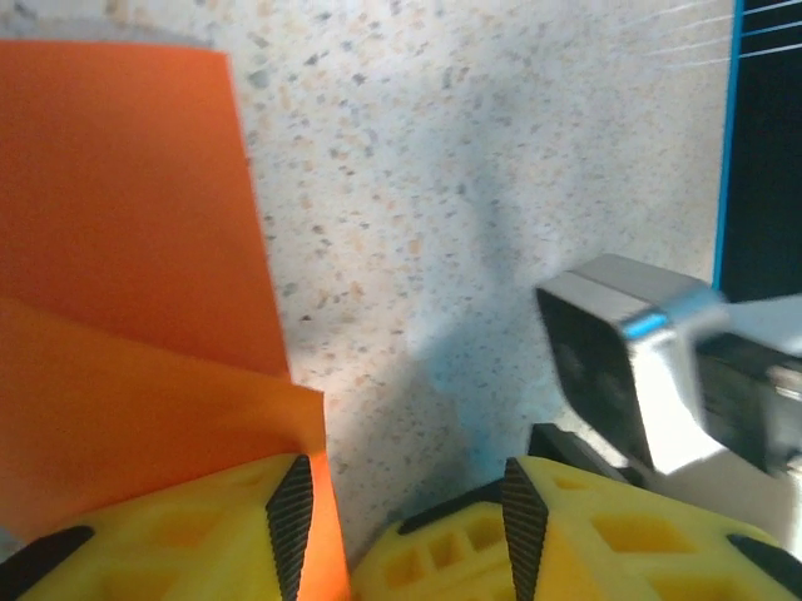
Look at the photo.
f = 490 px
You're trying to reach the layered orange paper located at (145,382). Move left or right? left
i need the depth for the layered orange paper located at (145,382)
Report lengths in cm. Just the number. 7.9
